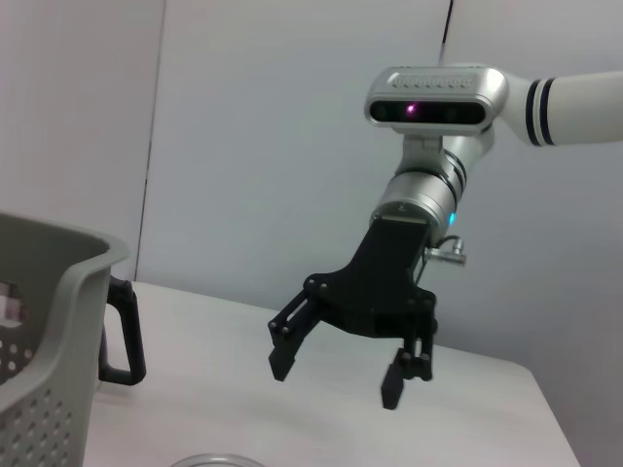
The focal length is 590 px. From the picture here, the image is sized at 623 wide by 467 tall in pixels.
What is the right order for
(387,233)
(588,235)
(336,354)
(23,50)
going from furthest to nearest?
1. (588,235)
2. (336,354)
3. (23,50)
4. (387,233)

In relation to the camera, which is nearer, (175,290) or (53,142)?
(53,142)

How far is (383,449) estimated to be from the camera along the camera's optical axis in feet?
1.730

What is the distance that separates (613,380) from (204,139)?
2.286 ft

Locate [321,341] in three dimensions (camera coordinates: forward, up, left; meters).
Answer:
(0.767, -0.134, -0.022)

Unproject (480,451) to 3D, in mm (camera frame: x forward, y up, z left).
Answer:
(553, -198, -162)

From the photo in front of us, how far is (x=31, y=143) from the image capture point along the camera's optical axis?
62.7cm

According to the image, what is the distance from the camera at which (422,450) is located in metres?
0.535

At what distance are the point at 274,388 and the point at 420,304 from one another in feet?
0.936

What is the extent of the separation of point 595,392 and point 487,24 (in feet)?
1.813

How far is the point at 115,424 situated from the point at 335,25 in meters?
0.600

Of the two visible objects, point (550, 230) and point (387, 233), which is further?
point (550, 230)

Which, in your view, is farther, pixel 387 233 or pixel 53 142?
pixel 53 142

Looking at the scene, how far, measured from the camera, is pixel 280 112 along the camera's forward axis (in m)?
0.864

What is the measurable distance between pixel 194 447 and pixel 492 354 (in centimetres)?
54.4

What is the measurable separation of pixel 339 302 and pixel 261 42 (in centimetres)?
57.2

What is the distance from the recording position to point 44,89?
0.632 m

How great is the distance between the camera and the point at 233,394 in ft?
1.913

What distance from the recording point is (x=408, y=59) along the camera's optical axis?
32.94 inches

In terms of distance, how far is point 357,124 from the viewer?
856mm

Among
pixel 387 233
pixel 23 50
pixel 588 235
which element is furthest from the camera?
pixel 588 235

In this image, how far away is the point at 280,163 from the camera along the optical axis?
0.877m

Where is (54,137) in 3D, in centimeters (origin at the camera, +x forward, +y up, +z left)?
(66.6, 11.2, 27.8)
